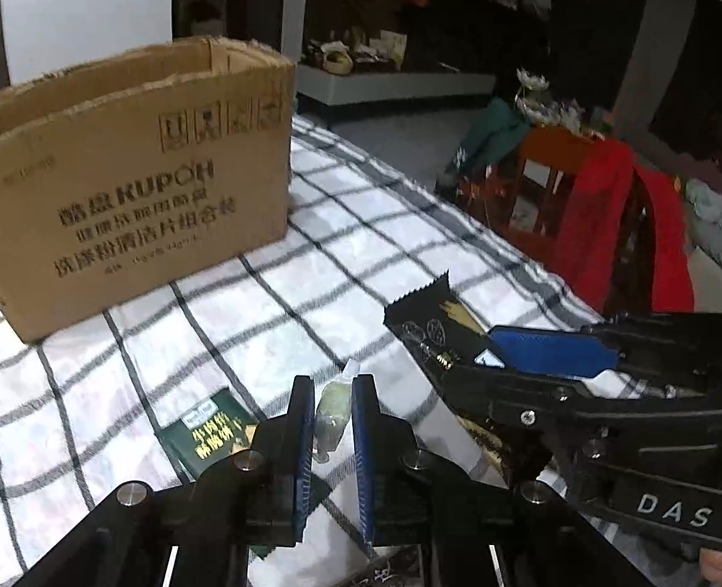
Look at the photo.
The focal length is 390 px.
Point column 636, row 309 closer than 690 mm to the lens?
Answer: Yes.
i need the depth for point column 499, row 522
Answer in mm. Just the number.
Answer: 66
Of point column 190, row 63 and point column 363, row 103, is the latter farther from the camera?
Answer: Yes.
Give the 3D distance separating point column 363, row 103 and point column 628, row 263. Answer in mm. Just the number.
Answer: 2460
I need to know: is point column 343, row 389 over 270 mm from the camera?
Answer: No.
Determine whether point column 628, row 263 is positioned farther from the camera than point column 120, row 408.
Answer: Yes.
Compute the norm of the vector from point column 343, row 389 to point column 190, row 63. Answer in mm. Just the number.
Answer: 321
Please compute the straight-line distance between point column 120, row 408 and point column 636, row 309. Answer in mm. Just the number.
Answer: 620
